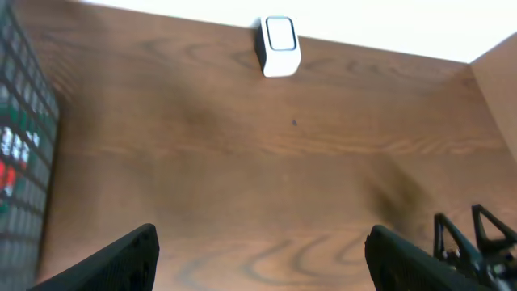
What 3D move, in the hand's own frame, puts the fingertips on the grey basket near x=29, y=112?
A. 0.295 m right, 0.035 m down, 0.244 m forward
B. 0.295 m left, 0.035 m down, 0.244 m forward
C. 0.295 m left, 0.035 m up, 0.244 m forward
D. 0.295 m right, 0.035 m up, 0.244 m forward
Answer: B. 0.295 m left, 0.035 m down, 0.244 m forward
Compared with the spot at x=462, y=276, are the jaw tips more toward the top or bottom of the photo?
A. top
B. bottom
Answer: A. top
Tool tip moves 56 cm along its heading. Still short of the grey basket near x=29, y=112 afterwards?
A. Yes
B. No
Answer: B. No
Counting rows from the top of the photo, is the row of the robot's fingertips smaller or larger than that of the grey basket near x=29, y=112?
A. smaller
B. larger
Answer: B. larger
